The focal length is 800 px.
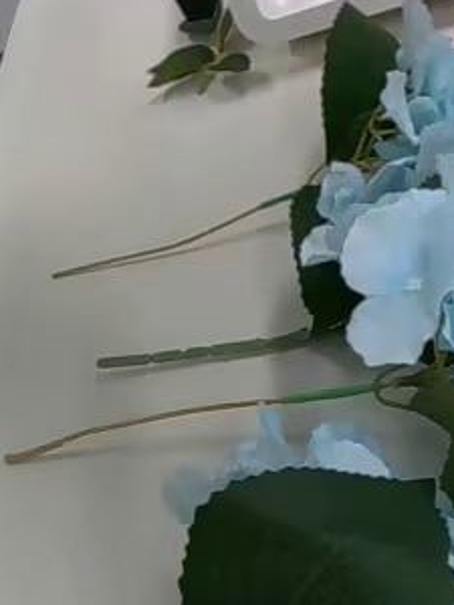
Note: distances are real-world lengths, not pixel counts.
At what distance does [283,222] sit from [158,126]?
0.165 meters

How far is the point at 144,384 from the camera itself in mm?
425

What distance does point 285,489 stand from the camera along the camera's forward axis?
0.831ft

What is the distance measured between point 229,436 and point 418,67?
0.196 meters

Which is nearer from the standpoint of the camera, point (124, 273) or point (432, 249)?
point (432, 249)

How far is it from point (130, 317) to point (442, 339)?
0.761 feet

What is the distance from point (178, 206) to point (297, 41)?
18.6 cm

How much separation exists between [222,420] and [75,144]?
12.01 inches

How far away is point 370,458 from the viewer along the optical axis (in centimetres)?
27.0

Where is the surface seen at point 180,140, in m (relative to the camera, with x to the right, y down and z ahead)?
(-0.033, -0.116, 0.568)

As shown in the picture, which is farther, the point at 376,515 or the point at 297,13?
the point at 297,13

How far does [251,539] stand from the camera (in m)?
0.245

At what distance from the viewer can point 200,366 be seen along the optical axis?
0.421 m

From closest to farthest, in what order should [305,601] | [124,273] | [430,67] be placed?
[305,601] < [430,67] < [124,273]

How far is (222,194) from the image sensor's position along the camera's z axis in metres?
0.511

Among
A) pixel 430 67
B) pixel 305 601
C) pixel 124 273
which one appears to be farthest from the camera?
pixel 124 273

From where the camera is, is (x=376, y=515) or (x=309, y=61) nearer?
(x=376, y=515)

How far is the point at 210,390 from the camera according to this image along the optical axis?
1.338ft

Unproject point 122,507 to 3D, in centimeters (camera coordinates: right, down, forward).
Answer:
(-4.9, 9.7, 37.7)

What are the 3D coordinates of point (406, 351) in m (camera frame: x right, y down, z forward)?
(0.060, 0.016, 0.264)

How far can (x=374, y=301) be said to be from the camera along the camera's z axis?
0.269m

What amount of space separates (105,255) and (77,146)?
0.456ft

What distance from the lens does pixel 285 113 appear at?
549mm
